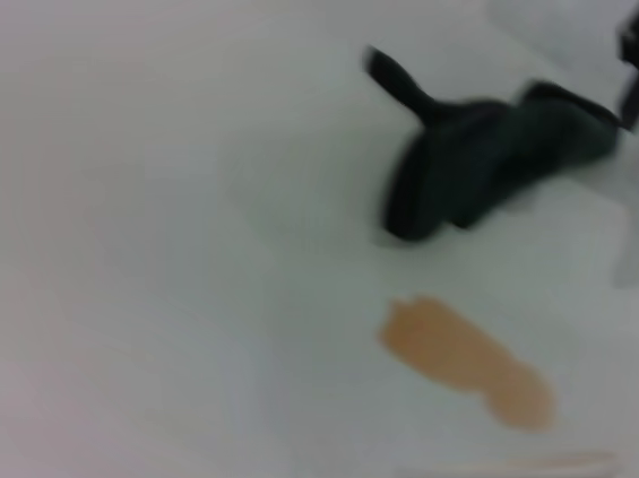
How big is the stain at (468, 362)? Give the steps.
True size ≈ 8.0 cm
Edge pixels: (392, 311), (552, 419)
Apparent size = √((552 - 392)² + (419 - 311)²) = 193 px
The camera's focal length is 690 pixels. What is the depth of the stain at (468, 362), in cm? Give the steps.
Distance = focal length · true size / apparent size = 690 · 8.0 / 193 = 28.6 cm
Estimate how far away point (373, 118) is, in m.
0.35
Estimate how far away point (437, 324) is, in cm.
30.2
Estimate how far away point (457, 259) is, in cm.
32.0
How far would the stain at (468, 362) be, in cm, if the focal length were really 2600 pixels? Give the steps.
Distance = focal length · true size / apparent size = 2600 · 8.0 / 193 = 107.8 cm
